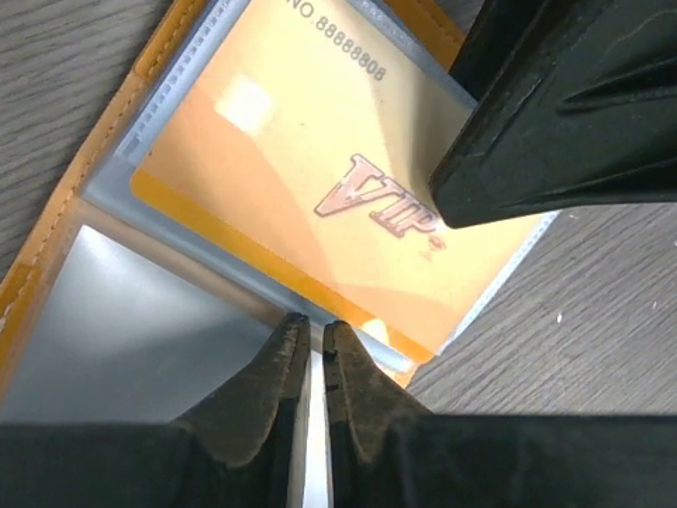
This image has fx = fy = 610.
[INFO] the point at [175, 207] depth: 4.8 inches.
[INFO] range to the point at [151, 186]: 4.7 inches.
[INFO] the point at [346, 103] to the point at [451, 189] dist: 1.2 inches.
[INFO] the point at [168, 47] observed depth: 4.8 inches.
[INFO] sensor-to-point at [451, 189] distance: 4.9 inches.
